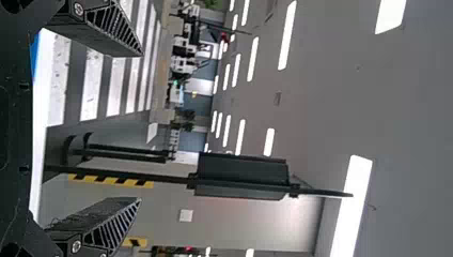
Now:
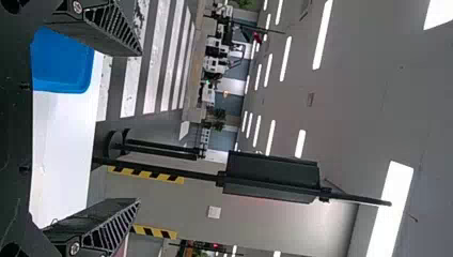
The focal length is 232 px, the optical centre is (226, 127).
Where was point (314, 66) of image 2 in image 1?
[280, 67]
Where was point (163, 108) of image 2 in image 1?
[129, 110]
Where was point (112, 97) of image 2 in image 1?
[70, 99]
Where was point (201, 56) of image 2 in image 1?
[168, 56]
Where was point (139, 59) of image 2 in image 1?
[100, 58]
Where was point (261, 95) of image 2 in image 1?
[230, 95]
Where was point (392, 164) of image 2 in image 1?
[353, 158]
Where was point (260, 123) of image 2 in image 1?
[229, 123]
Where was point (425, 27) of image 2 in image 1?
[377, 31]
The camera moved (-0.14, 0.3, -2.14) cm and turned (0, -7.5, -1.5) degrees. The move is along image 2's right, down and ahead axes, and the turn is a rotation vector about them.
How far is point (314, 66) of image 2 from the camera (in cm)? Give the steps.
Same point in image 1: (280, 67)
Lens distortion: small
Without the rotation = (280, 67) rotated by (0, 7.5, 1.5) degrees = (315, 66)
Shift in x = 315 - 314 = 1 px, too small to triangulate
Depth ~ 435.5 cm
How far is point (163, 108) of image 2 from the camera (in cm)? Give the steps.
Same point in image 1: (129, 110)
Lens distortion: small
Without the rotation = (129, 110) rotated by (0, 7.5, 1.5) degrees = (163, 109)
Shift in y = 109 - 108 = 1 px, too small to triangulate
Depth ~ 429.0 cm
